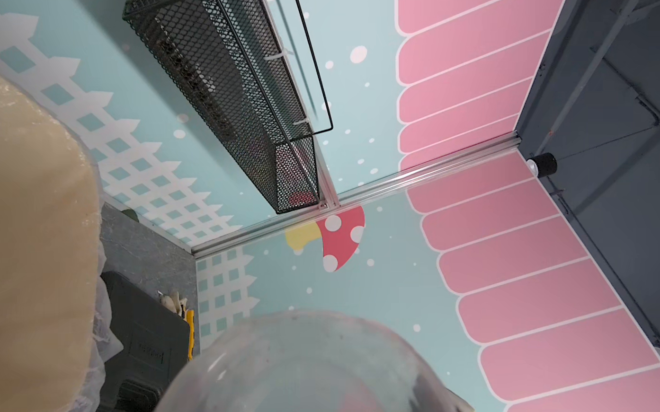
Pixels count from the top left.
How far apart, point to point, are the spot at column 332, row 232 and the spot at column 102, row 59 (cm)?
62.5 cm
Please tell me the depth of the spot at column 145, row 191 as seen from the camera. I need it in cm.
67.5 cm
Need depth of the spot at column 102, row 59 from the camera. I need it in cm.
43.9 cm
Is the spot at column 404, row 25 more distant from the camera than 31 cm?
Yes
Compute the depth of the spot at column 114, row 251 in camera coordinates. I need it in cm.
58.6 cm
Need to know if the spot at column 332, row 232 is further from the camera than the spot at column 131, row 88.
Yes
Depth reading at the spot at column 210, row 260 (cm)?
92.8 cm
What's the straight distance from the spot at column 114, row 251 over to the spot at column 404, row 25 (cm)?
65.7 cm
